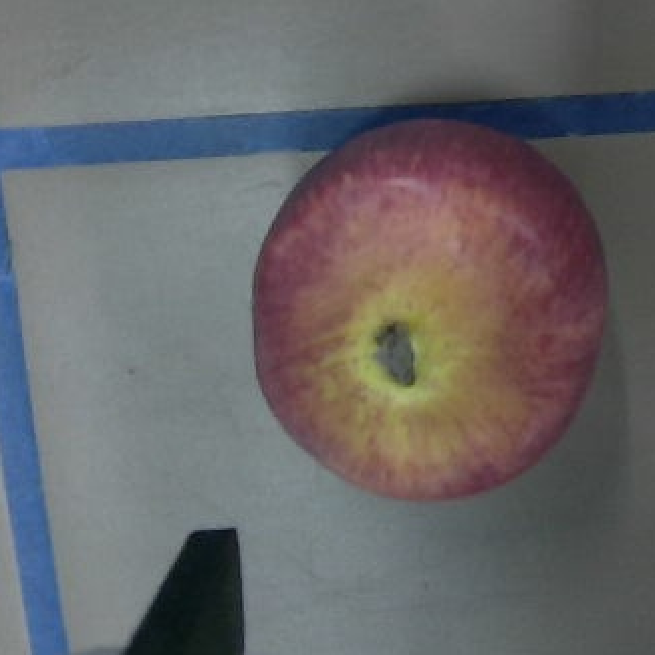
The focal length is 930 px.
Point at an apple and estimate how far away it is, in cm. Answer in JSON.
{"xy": [428, 311], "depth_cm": 17.5}
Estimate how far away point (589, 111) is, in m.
0.225
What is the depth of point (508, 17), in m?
0.220
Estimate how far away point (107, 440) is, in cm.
23.9
